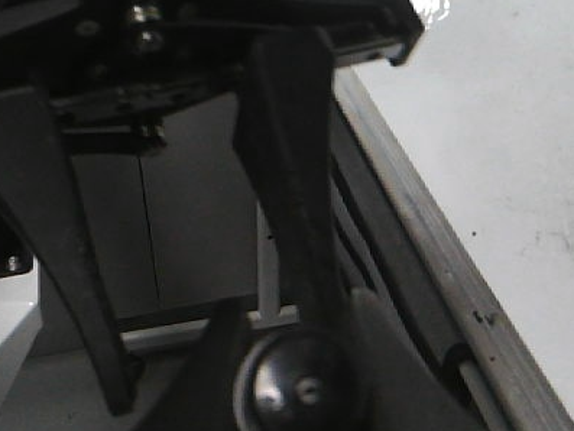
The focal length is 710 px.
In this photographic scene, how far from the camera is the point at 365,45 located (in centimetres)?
19.6

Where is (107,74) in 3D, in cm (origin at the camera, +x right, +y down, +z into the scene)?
(-4.6, -3.6, 17.8)

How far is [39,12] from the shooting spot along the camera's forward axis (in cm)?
15.6

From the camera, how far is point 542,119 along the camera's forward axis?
323 millimetres

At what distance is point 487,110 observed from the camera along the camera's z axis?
1.154ft

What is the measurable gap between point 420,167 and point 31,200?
10.10 inches

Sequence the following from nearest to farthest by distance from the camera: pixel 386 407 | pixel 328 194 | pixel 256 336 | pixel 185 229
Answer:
pixel 386 407 < pixel 256 336 < pixel 328 194 < pixel 185 229

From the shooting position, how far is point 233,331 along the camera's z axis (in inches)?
3.91

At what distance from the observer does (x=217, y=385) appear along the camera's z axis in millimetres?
86

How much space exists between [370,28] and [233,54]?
1.56 inches

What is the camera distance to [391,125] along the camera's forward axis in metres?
0.406

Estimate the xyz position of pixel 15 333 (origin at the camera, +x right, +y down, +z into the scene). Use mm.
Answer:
(-168, 72, 447)

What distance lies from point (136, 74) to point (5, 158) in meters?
0.044

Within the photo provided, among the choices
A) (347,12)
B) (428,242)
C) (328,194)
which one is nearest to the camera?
(328,194)

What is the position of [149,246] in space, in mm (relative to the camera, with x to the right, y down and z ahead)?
(-223, 50, 1156)

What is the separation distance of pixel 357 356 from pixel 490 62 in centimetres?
30.6

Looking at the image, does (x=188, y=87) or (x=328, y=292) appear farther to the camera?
(x=188, y=87)

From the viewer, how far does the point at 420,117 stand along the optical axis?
1.278 feet

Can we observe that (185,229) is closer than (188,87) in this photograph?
No

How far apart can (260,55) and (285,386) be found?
10.4 centimetres

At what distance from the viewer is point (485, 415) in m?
0.291

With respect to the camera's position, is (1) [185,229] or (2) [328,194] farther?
(1) [185,229]

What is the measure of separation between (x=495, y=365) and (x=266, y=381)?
22.7 cm
